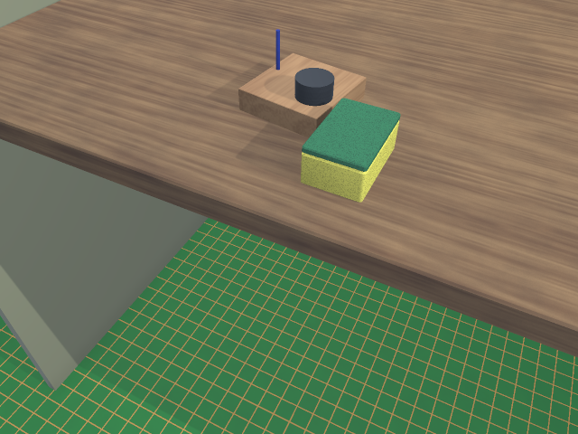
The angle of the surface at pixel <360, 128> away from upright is 90 deg.
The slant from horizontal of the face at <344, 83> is 0 deg.
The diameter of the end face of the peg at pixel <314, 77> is 0.039 m.
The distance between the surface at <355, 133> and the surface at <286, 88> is 0.118 m.
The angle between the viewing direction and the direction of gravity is 46 deg.
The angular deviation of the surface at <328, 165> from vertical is 3 deg.
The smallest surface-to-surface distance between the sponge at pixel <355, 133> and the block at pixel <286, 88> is 0.012 m.
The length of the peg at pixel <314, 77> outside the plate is 0.020 m.
